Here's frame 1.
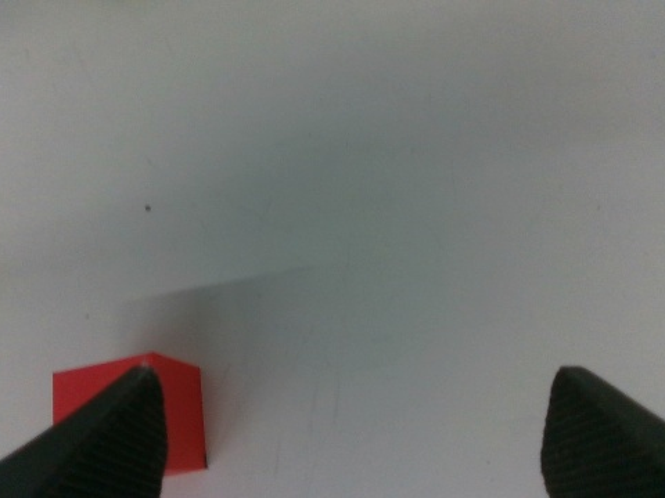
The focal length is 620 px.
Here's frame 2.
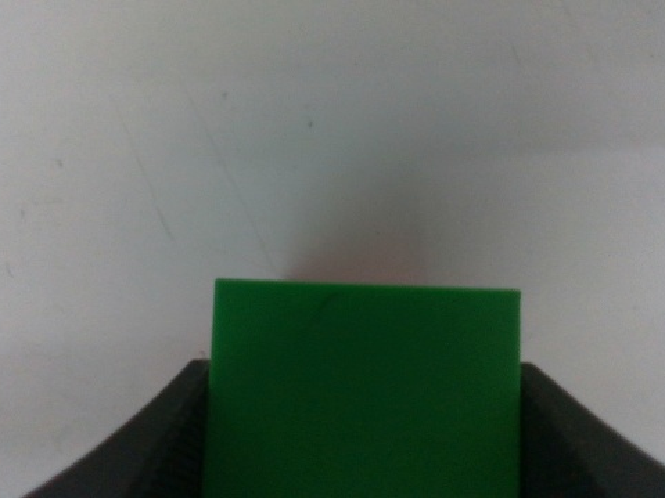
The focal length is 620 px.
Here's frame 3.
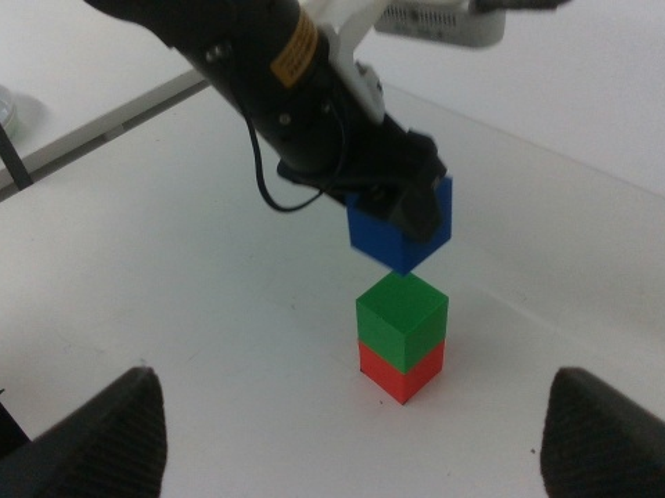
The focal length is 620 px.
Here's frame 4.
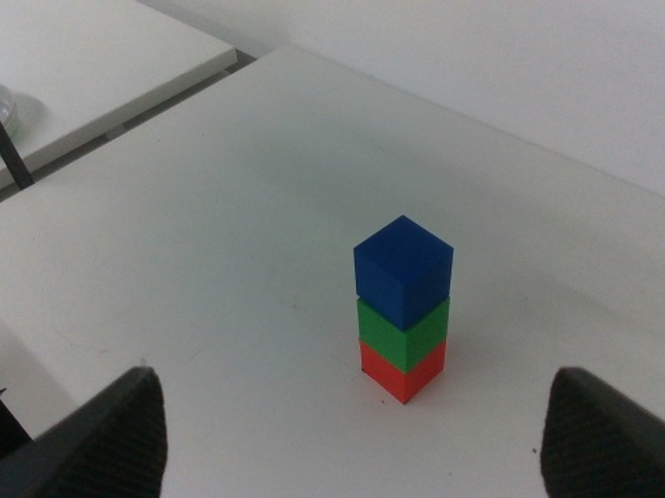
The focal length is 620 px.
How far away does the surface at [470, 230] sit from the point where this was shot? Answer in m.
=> 0.656m.
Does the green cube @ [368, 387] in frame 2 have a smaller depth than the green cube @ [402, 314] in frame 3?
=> Yes.
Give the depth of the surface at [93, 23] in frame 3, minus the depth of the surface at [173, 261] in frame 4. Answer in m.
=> 0.418m.
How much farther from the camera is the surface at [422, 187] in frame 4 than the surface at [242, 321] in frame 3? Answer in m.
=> 0.127m.
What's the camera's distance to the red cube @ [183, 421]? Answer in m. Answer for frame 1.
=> 0.285m.
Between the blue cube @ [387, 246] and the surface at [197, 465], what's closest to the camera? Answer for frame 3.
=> The blue cube @ [387, 246].
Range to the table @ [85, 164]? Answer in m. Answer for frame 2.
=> 0.201m.
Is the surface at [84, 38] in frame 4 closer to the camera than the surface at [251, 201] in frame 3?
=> No.
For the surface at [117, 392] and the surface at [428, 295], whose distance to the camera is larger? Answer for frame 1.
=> The surface at [428, 295].
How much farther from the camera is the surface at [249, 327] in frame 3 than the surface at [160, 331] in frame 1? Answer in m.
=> 0.252m.
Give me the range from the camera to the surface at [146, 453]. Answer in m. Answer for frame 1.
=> 0.106m.
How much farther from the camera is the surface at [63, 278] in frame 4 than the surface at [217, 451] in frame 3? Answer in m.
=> 0.141m.
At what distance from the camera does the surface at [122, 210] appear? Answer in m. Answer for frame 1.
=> 0.356m.
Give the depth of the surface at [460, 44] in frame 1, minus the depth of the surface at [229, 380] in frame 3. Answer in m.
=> -0.197m.
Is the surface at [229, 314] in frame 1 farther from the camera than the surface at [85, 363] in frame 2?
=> Yes.
